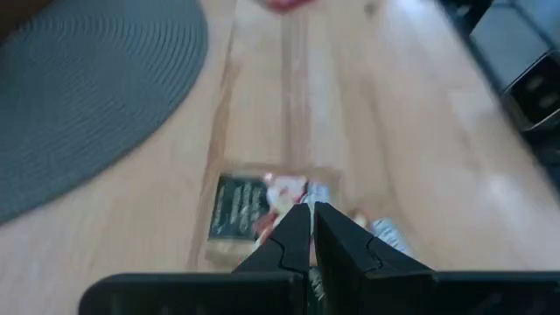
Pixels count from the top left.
the point at [295, 162] distance from lens: 18.4 centimetres
the point at [507, 160]–the point at [48, 280] distance: 28.5 centimetres
the point at [167, 211] depth from viewpoint: 15.8 centimetres
